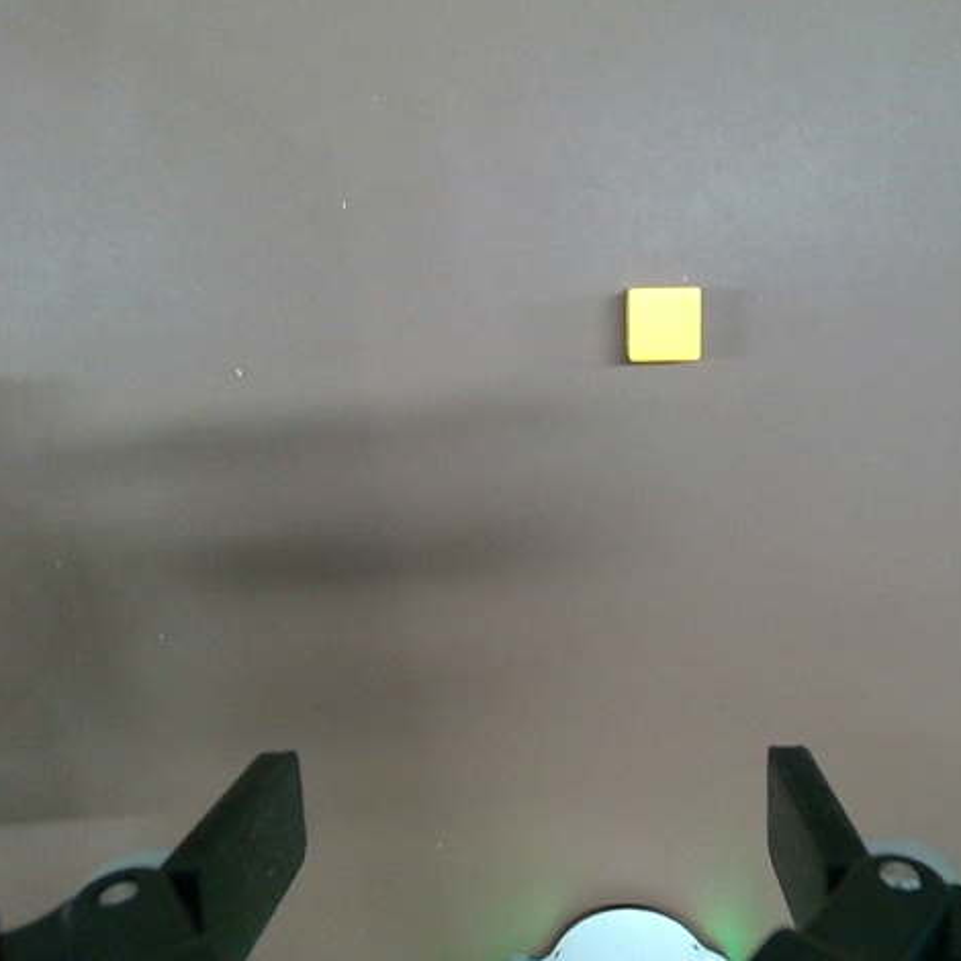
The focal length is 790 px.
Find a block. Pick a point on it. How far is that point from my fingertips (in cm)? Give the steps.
Where the fingertips would meet: at (535, 761), depth ≈ 16.4 cm
Block: at (663, 326), depth ≈ 57.2 cm
Forward = object depth − fingertip depth = 57.2 − 16.4 = 40.8 cm
Right of the fingertips ≈ 6.5 cm
Down from the fingertips ≈ -16.6 cm
Distance = √(forward² + right² + down²) = √(40.8² + 6.5² + (-16.6)²) = 44.5 cm
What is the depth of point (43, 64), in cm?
56.0
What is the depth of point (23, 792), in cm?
70.2
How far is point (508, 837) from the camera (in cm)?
69.9
